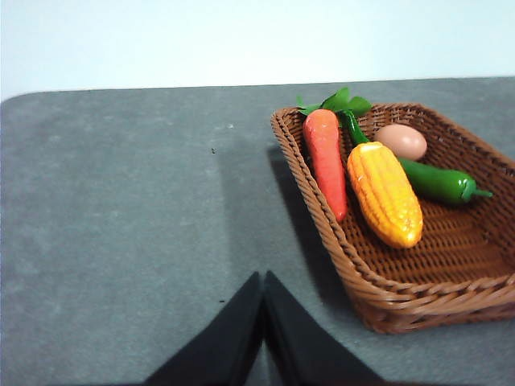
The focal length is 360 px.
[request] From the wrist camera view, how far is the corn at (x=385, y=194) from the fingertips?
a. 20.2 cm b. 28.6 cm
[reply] a
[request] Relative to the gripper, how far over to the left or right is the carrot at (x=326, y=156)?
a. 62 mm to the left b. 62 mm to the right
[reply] b
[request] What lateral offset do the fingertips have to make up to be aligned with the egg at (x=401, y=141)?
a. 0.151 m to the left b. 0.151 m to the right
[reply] b
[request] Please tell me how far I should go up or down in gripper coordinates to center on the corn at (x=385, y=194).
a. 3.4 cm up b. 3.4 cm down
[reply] b
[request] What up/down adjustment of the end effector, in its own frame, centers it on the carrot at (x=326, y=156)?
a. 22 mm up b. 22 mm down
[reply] b
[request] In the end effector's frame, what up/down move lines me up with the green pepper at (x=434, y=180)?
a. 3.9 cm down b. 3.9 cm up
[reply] a
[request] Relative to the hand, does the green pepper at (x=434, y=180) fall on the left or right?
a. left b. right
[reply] b
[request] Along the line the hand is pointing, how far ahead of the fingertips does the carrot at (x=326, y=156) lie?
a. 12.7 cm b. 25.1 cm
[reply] b
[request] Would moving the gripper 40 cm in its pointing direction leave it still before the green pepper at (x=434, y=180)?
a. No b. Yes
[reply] a
